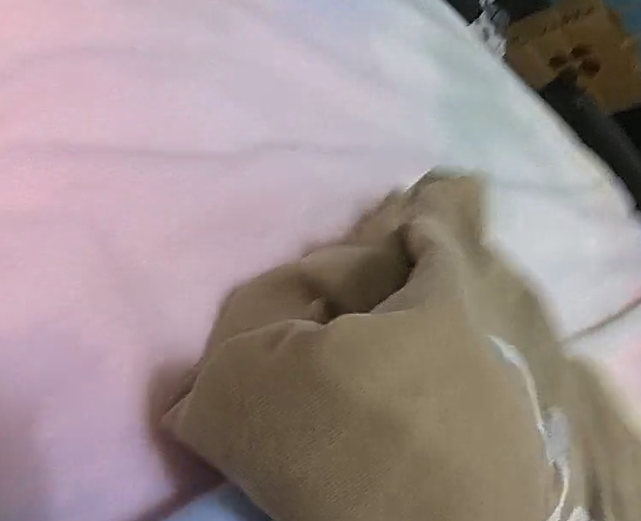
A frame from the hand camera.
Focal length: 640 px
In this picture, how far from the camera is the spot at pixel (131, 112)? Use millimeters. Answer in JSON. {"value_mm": 166}
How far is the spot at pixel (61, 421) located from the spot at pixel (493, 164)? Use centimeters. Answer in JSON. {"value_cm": 30.1}
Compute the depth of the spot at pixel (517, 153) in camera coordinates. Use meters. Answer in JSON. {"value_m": 0.402}
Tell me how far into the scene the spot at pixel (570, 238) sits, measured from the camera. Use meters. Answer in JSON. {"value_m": 0.411}
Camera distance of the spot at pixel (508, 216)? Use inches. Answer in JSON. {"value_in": 13.3}
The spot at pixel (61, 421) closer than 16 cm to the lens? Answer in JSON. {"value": true}
